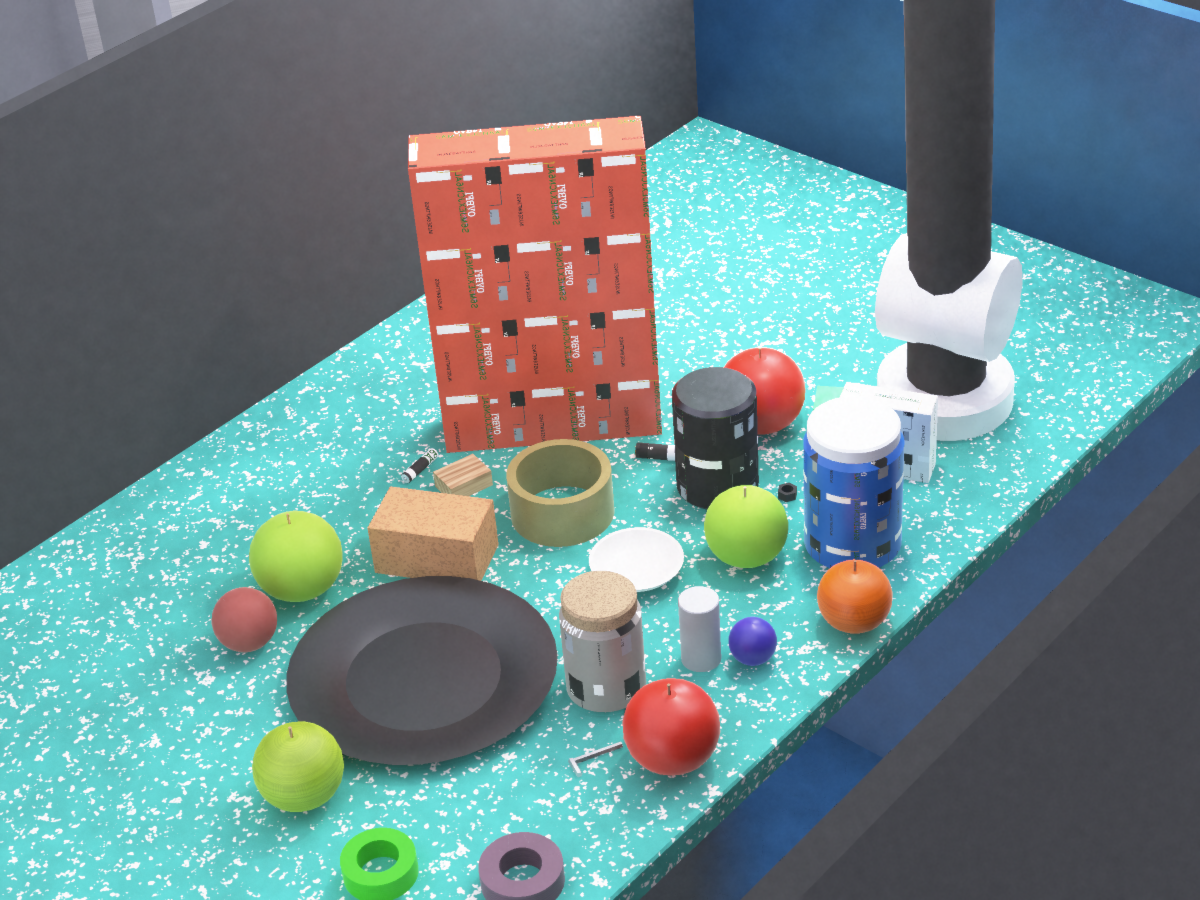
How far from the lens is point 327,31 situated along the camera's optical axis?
2007 mm

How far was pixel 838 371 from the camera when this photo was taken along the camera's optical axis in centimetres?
210.0

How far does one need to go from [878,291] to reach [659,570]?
0.324m

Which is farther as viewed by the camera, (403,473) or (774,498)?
(403,473)

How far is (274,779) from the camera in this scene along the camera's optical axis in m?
1.653

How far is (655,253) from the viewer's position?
2.284 m

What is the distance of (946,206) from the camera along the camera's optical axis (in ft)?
6.119

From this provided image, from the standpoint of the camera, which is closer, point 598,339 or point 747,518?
point 747,518

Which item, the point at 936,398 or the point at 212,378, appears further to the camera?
the point at 212,378

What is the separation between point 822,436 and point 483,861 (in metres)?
0.456

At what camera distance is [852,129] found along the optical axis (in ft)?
7.726

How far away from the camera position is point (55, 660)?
1.846 meters

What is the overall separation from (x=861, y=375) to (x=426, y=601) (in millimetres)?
502

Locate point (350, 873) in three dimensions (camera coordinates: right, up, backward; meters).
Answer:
(-0.184, -0.312, -1.613)

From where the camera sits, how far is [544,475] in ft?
6.480

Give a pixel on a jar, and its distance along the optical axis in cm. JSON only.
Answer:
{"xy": [853, 482], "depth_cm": 180.1}

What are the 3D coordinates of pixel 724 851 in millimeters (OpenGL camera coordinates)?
(158, -511, -2783)

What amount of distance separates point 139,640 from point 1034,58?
3.358 ft
